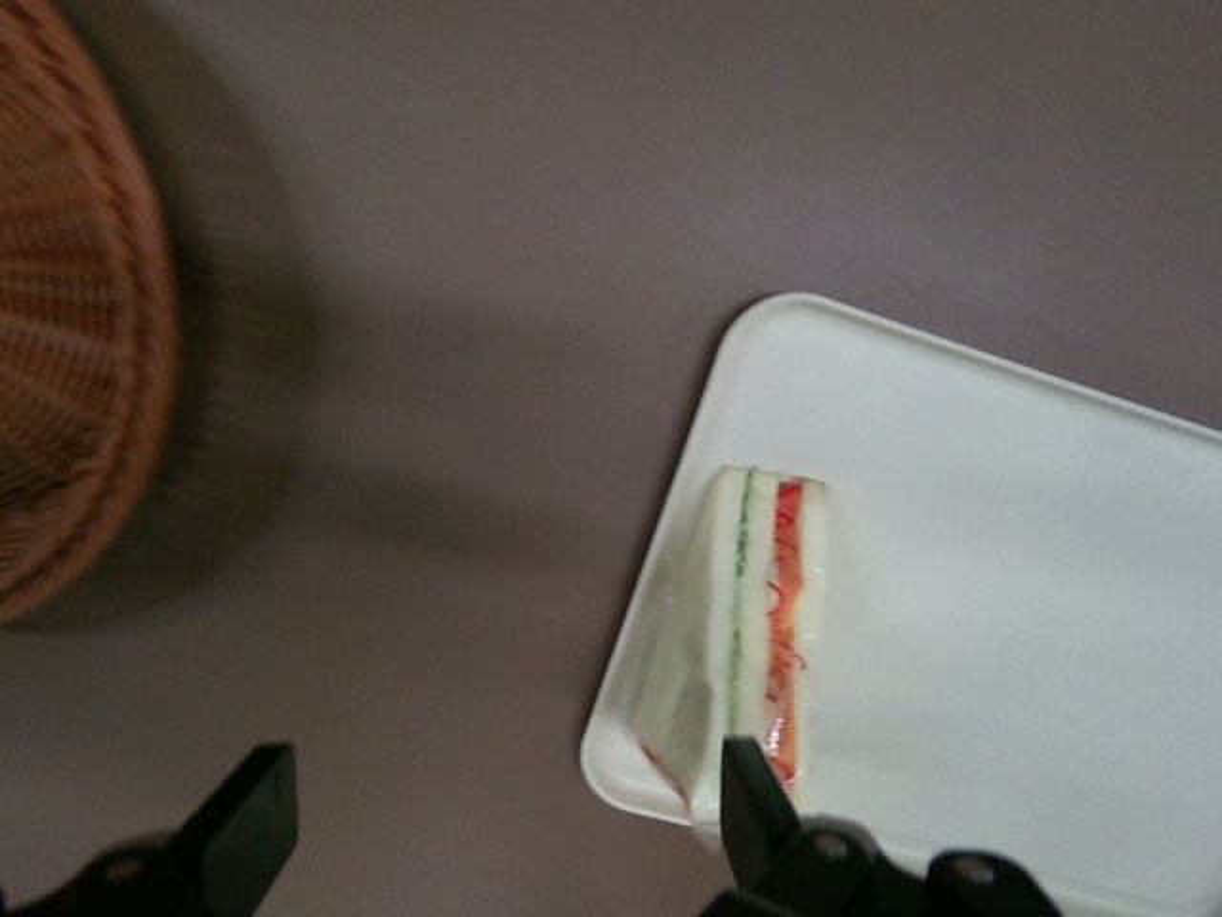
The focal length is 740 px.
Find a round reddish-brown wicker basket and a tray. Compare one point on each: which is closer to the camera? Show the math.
Round reddish-brown wicker basket: at (86, 272), depth: about 29.6 cm
Tray: at (1020, 686), depth: about 37.3 cm
Compare the depths: 29.6 < 37.3
Answer: round reddish-brown wicker basket
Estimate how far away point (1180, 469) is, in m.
0.347
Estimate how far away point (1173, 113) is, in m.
0.307
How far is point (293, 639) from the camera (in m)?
0.358
